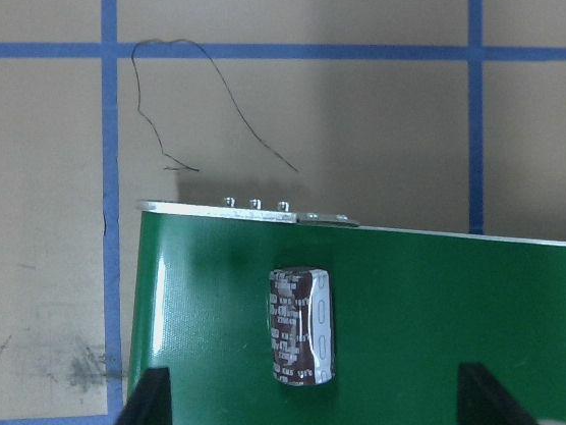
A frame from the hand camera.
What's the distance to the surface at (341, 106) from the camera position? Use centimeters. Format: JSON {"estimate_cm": 31.2}
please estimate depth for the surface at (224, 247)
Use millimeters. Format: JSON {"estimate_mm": 240}
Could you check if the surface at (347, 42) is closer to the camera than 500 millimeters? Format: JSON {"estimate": true}
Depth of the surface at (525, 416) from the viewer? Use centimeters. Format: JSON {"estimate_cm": 11.5}
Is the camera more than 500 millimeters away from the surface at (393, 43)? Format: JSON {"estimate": false}
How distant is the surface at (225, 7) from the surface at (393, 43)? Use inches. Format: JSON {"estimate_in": 4.5}
